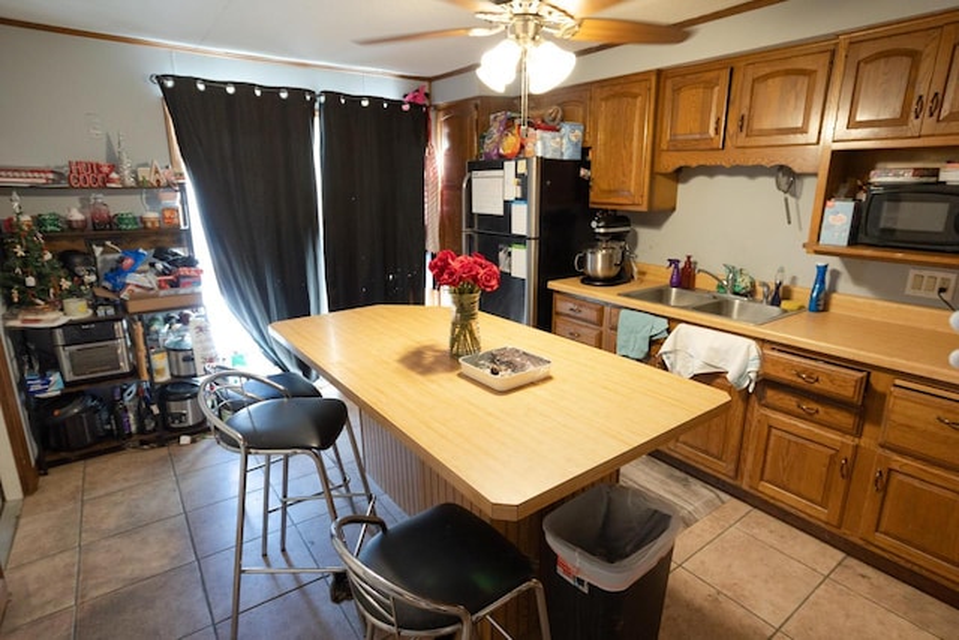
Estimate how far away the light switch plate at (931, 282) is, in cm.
217.6
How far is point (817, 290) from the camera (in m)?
2.44
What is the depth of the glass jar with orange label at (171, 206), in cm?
301.2
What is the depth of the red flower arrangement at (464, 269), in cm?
168.4
